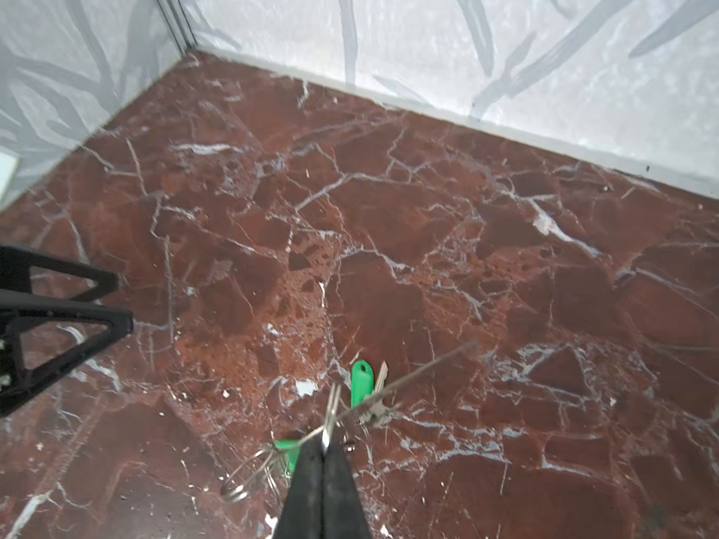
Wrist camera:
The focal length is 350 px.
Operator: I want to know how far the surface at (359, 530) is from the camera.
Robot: About 65 millimetres.
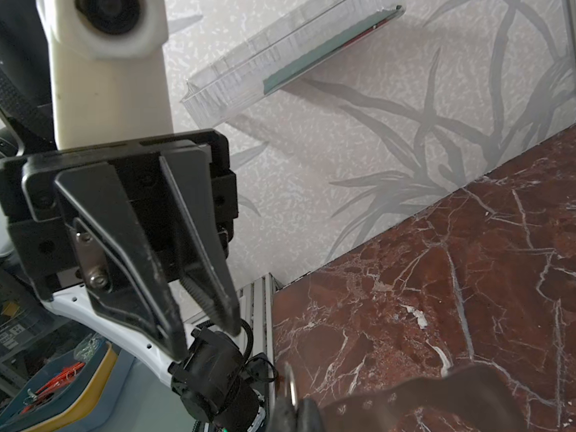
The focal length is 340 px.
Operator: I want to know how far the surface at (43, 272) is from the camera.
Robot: About 154 millimetres.
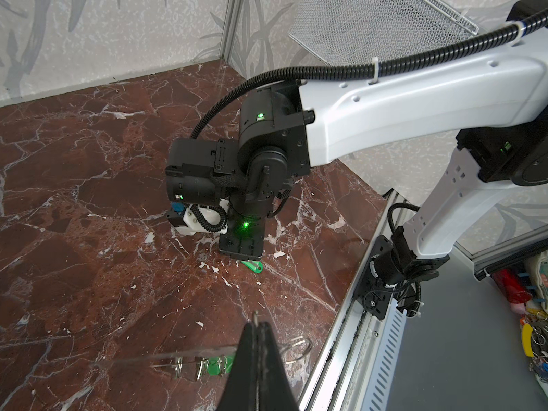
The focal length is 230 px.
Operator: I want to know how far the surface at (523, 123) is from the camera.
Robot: About 226 millimetres.
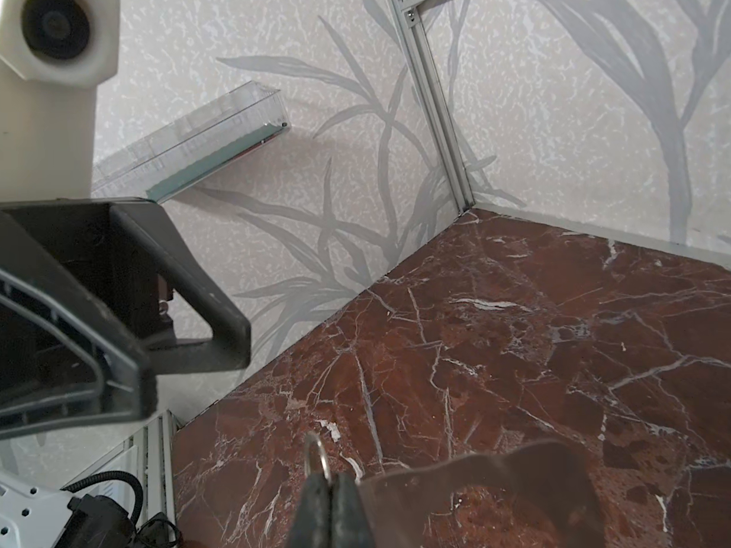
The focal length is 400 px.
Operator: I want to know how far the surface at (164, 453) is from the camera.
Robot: About 639 millimetres.
